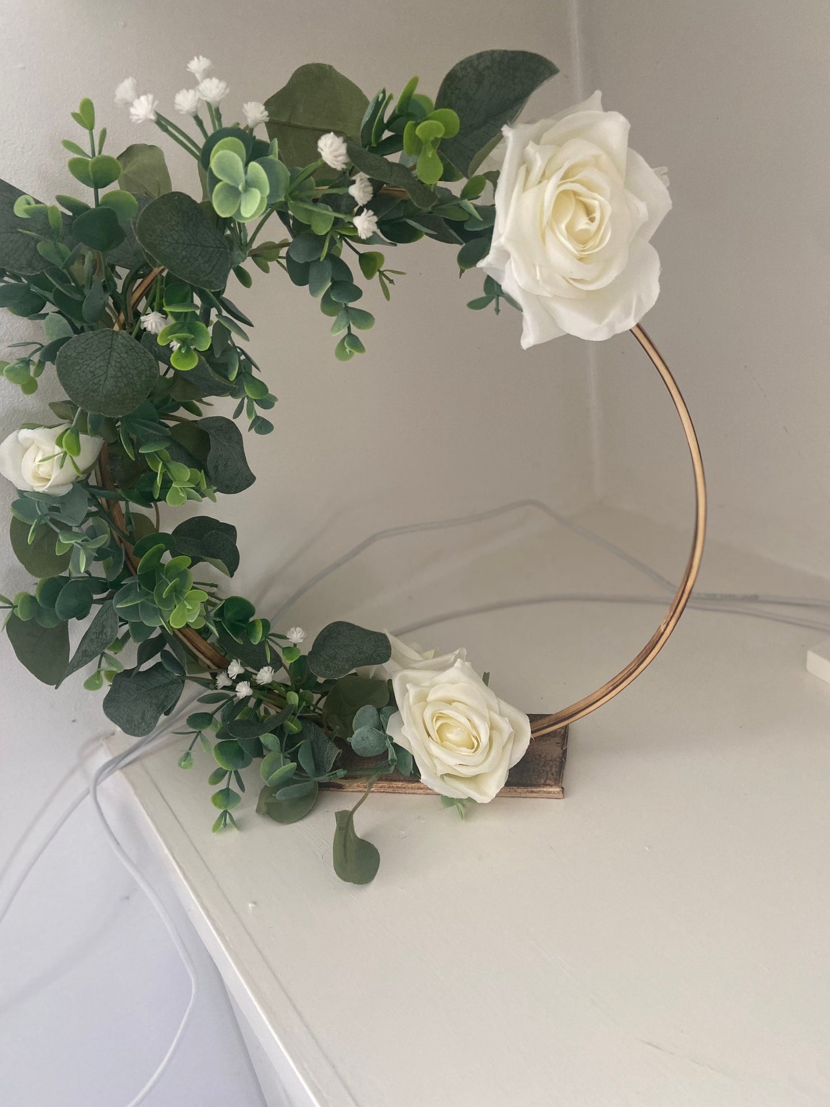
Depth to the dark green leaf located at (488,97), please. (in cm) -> 51.8 centimetres
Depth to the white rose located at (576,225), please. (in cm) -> 50.0 centimetres
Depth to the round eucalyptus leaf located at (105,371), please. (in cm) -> 52.3 centimetres
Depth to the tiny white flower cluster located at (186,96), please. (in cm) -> 49.6 centimetres
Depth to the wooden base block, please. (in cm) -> 65.2 centimetres
